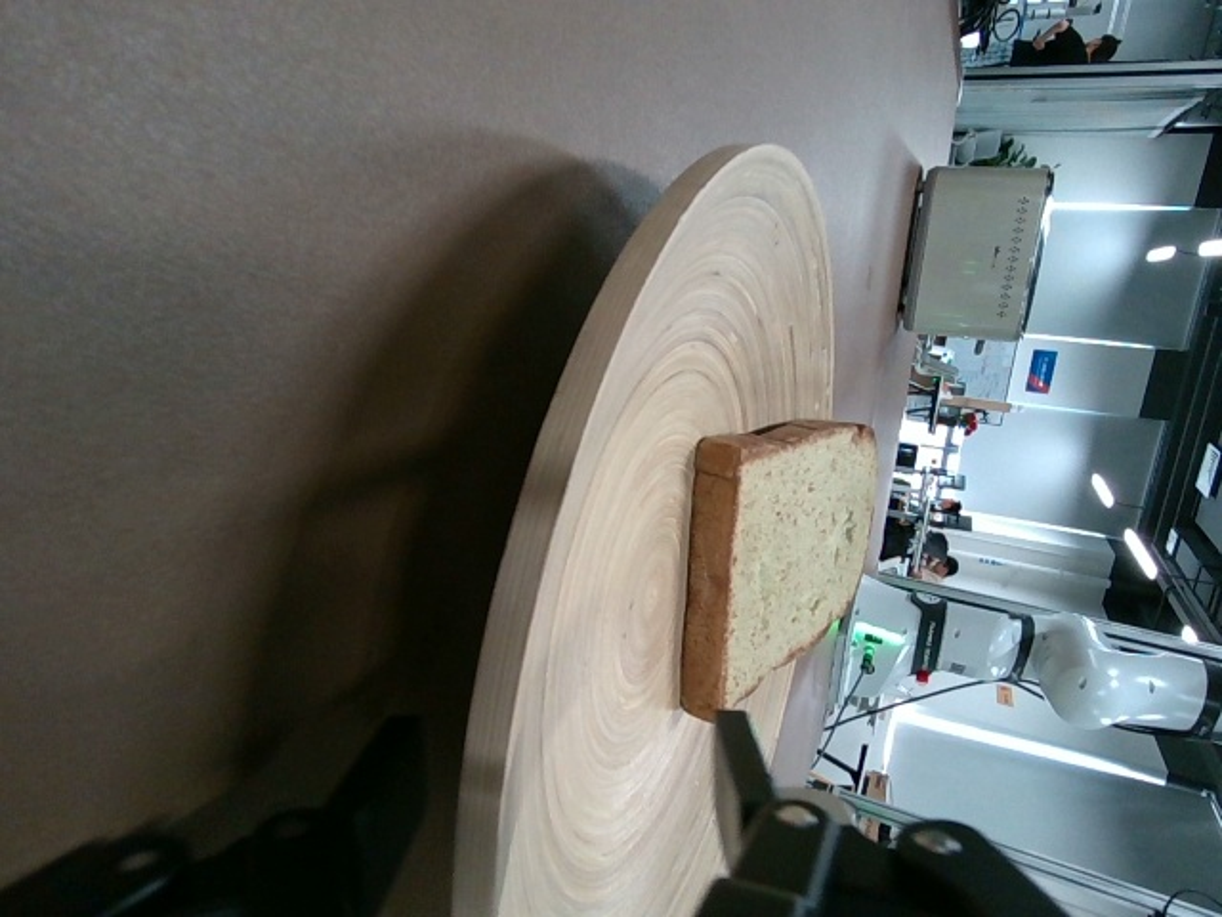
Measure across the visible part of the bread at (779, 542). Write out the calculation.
True span ≈ 11.2 cm
Edges: (771, 673), (788, 422)
Span in pixels = √((788 - 771)² + (673 - 422)²) = 252 px
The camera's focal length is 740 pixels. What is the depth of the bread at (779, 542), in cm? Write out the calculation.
Depth = focal length × true span / span in pixels = 740 × 11.2 / 252 = 32.9 cm
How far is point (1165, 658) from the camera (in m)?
1.067
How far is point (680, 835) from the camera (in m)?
0.313
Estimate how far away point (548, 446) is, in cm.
12.9
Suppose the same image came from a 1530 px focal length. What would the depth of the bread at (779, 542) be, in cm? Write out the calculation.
Depth = focal length × true span / span in pixels = 1530 × 11.2 / 252 = 68.0 cm
